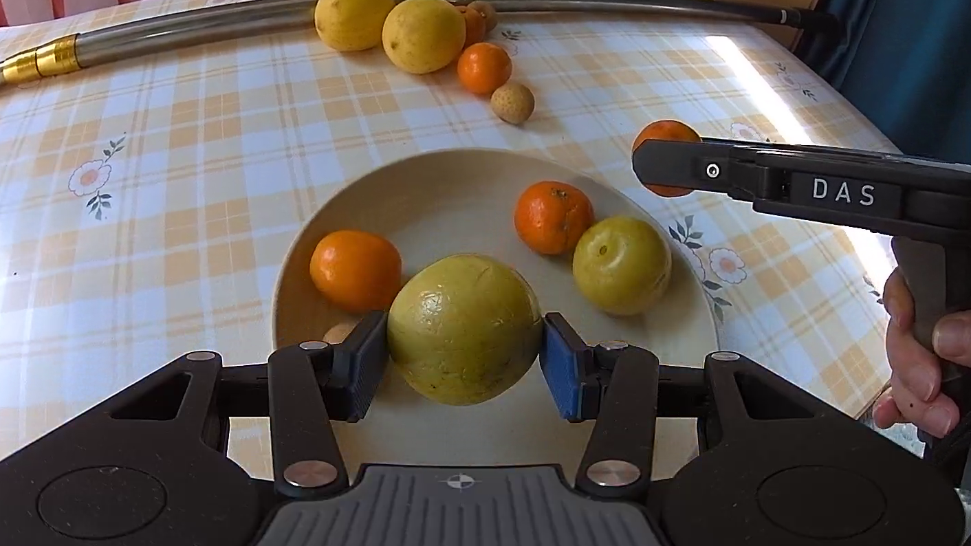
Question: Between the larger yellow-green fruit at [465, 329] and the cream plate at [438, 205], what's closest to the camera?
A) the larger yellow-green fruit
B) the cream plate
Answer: A

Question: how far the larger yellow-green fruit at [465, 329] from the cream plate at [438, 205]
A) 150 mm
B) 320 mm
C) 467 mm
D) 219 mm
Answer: A

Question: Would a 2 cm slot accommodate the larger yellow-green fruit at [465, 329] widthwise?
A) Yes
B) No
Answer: B

